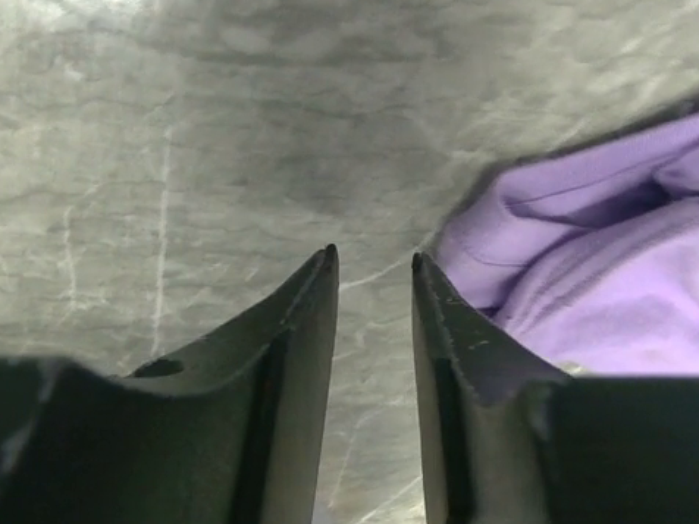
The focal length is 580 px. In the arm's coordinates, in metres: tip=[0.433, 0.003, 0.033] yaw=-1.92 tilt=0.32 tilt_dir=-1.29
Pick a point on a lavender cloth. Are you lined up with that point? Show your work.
Lavender cloth: at (695, 244)
Going straight down, the gripper lands at: (358, 213)
Offset right in the picture ≈ 0.098 m
Offset up in the picture ≈ -0.013 m
Picture right, in the arm's axes = (cos(yaw), sin(yaw)) = (cos(-1.92), sin(-1.92)) = (-0.342, -0.940)
Picture up, in the arm's axes = (-sin(yaw), cos(yaw)) = (0.940, -0.342)
Move = offset right × picture right + offset up × picture up = 0.098 × (-0.342, -0.940) + (-0.013) × (0.940, -0.342) = (-0.046, -0.088) m
New position = tip + move = (0.433, 0.003) + (-0.046, -0.088) = (0.387, -0.085) m
Distance to move = √((-0.046)² + (-0.088)²) = 0.099 m
Lined up (within 0.02 m)? 0.099 ≥ 0.02, so no
